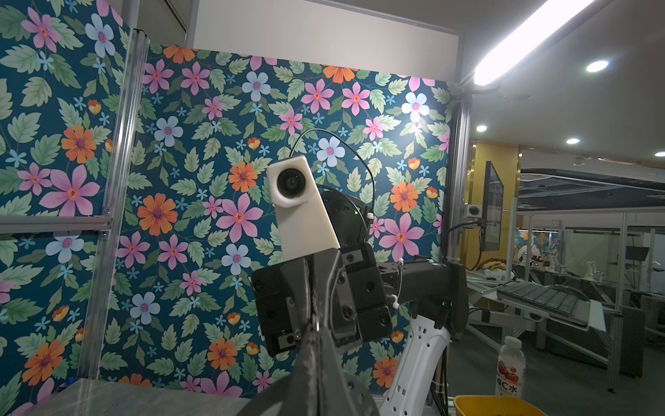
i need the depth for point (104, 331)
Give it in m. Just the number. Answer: 0.689
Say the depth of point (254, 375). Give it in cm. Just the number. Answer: 70.1
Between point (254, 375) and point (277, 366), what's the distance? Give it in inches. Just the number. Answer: 2.9
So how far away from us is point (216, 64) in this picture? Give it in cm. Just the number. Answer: 73.1
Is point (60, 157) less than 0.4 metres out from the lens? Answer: no
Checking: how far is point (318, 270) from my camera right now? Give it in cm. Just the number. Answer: 15.7
